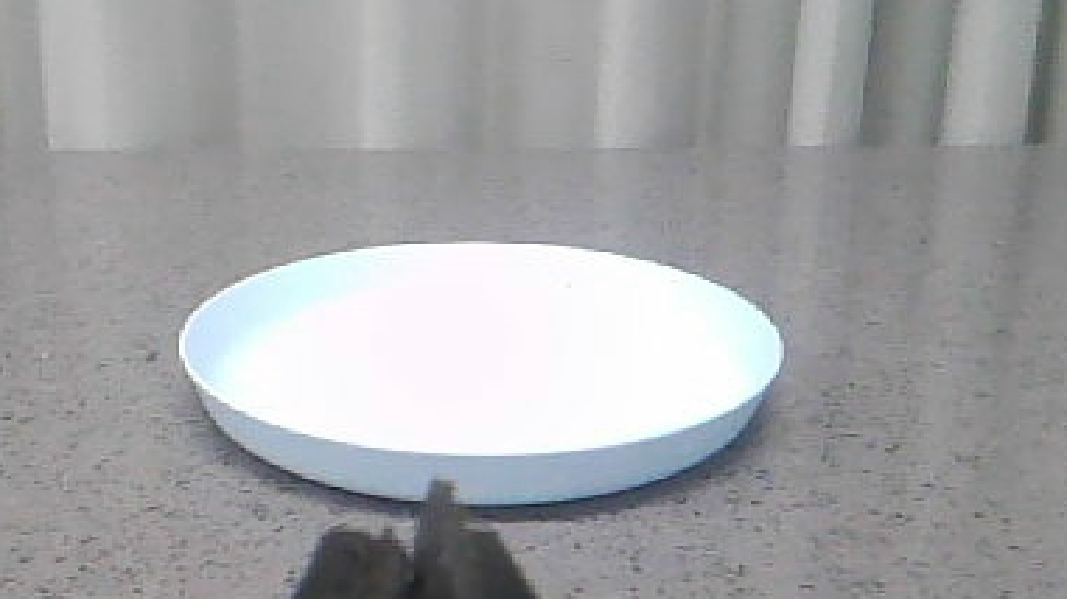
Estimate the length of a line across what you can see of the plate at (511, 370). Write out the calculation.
Real size ≈ 17.4 cm
Edges: (189, 373), (774, 373)
Size in the image = 774 − 189 = 585 px
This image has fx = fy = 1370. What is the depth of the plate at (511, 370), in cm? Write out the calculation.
Distance from the camera = focal length × real size / size in the image = 1370 × 17.4 / 585 = 40.7 cm
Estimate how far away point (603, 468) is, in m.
0.354
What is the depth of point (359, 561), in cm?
11.4
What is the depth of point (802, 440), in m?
0.400
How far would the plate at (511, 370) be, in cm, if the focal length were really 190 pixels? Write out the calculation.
Distance from the camera = focal length × real size / size in the image = 190 × 17.4 / 585 = 5.7 cm
